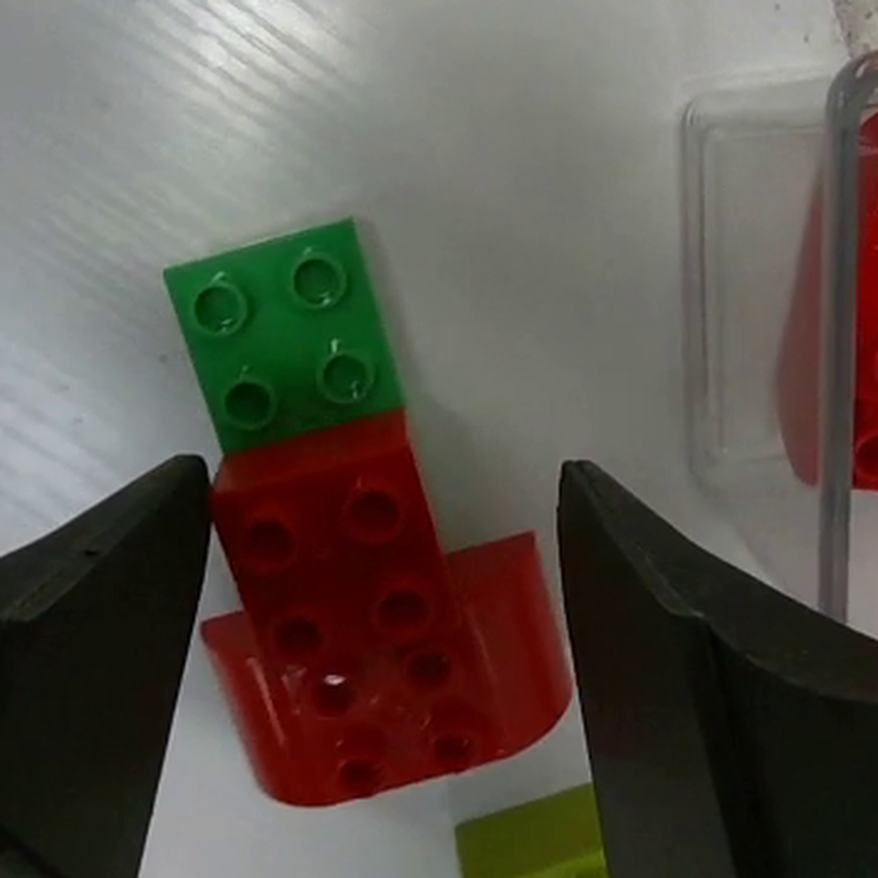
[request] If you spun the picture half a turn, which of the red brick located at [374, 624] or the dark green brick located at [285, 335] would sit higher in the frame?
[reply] The red brick.
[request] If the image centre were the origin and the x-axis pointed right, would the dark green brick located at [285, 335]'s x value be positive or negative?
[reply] Negative.
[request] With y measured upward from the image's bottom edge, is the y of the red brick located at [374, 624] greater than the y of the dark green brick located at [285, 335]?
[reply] No.
